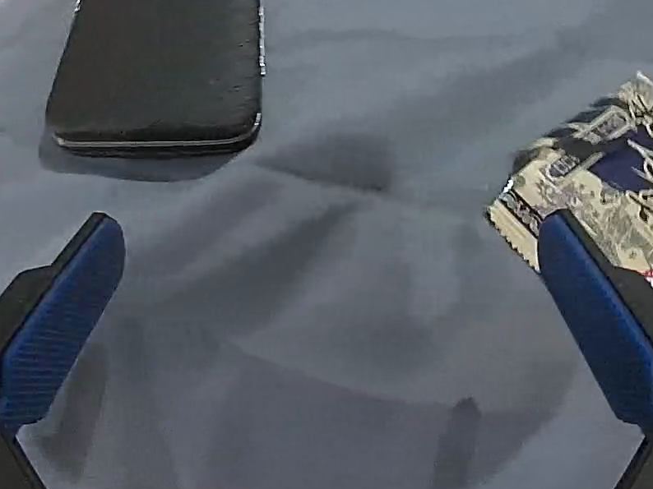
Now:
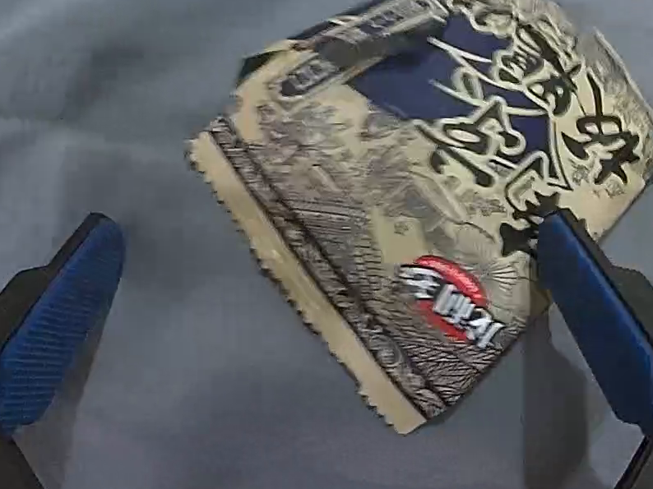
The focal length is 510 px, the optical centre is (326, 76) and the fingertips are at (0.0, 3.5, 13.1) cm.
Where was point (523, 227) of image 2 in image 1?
out of view
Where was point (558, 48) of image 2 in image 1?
out of view
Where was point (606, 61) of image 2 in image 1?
out of view
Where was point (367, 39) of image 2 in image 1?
[600, 141]
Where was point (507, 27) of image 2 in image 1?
out of view
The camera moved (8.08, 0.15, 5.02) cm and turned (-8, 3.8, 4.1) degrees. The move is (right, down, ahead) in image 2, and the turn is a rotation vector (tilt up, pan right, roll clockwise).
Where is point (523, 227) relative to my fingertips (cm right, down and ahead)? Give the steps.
Same point in image 1: out of view, so can't triangulate
Depth by eye: about 10.5 cm
Right of the camera: about 4.4 cm
Down from the camera: about 3.4 cm
Offset = (right, down, depth) - fingertips = (4.4, 3.4, 10.5) - (0.0, 3.5, 13.1) = (4.4, -0.1, -2.6) cm
Would closing now pinch that exact spot? maybe
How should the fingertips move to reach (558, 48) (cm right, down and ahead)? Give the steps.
Same point in image 1: out of view, so can't triangulate
Depth by eye: about 13.7 cm
Right of the camera: about 6.7 cm
Down from the camera: about -0.8 cm
Offset = (right, down, depth) - fingertips = (6.7, -0.8, 13.7) - (0.0, 3.5, 13.1) = (6.7, -4.3, 0.6) cm
Would closing now pinch that exact spot? no
